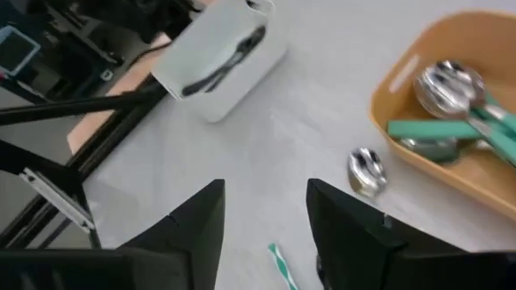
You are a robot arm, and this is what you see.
> Which way would a fan aimed from the teal handle at (428, 129) at the teal-striped handle at (281, 262) push the air, left or right as seen by the camera?
Left
> Reading the picture as a north-up map, is the teal handle at (428, 129) further south than the teal-striped handle at (281, 262)?
No
> If the teal-striped handle at (281, 262) were pushed directly away from the teal handle at (428, 129), would it move to the right or left in the image?
Left
